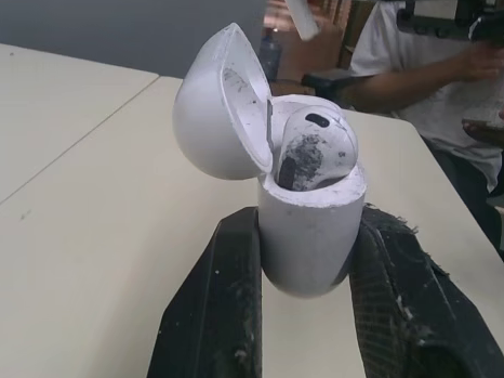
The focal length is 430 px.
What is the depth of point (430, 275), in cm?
6.9
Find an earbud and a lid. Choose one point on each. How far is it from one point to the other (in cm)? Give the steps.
Earbud: pixel (318, 156), depth ≈ 7.5 cm
Lid: pixel (222, 107), depth ≈ 6.8 cm
Offset across the image ≈ 1.8 cm
Depth offset = 7.5 - 6.8 = 0.7 cm
Distance = √(offset across the image² + depth offset²) = √(1.8² + 0.7²) = 1.9 cm
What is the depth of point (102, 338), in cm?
22.0
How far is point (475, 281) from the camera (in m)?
0.305
